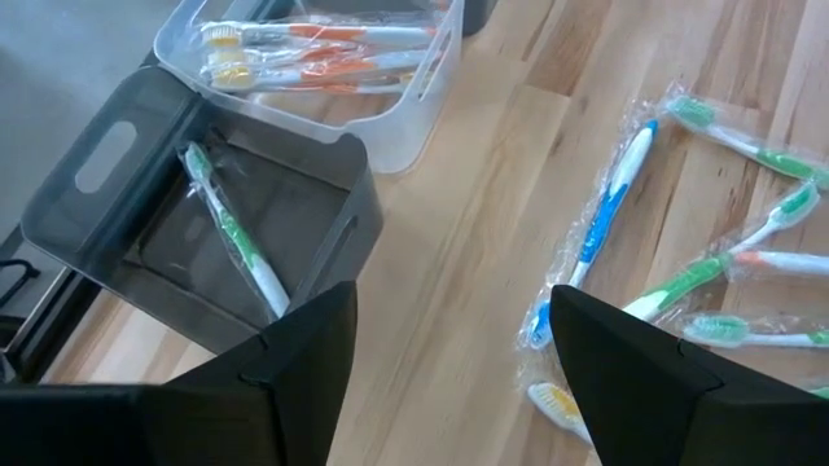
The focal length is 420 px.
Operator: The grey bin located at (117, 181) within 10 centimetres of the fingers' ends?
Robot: Nope.
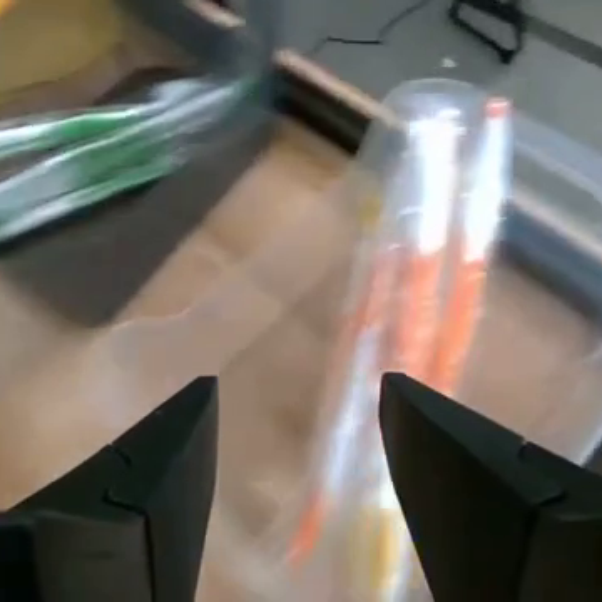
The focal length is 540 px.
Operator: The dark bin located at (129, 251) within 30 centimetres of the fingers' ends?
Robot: Yep.
